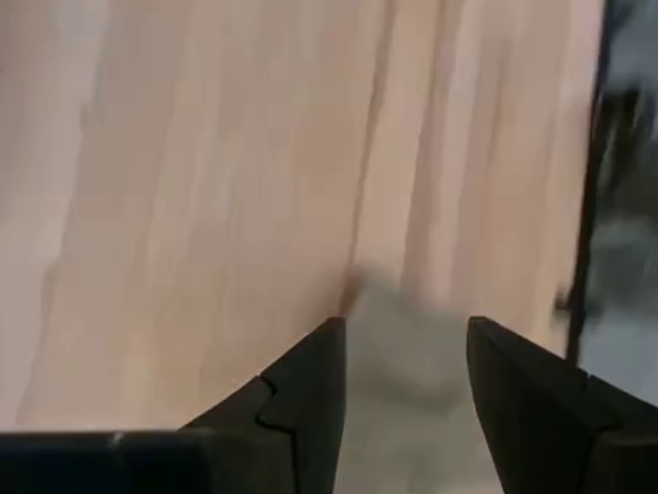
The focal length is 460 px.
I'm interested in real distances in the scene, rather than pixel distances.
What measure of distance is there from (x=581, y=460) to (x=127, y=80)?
0.335 metres

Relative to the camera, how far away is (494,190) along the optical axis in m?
0.405

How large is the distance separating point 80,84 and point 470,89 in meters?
0.303

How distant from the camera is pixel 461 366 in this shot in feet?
1.259

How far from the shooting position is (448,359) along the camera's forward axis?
38.1cm

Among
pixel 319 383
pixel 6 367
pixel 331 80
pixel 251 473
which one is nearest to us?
pixel 251 473

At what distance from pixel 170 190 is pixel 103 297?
81mm

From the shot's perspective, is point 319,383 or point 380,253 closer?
point 319,383

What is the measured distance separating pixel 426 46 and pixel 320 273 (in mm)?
215

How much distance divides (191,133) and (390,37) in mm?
182

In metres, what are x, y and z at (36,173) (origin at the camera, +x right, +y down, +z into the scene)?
(-0.179, -0.045, 0.295)

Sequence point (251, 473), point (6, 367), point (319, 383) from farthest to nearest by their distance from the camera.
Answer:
1. point (6, 367)
2. point (319, 383)
3. point (251, 473)

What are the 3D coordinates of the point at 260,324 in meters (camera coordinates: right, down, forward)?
(-0.048, 0.056, 0.334)

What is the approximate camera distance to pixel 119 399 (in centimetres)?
30.2

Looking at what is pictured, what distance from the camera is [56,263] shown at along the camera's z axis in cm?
29.6

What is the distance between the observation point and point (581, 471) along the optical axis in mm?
58

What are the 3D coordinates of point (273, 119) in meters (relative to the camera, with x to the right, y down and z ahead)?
(-0.040, -0.094, 0.345)

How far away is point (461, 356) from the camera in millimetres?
384

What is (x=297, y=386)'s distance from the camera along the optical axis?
0.232 ft

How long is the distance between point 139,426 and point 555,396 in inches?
11.84

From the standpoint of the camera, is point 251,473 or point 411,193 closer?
point 251,473

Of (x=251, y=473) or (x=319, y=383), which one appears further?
(x=319, y=383)

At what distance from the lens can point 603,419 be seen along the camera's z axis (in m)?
0.058
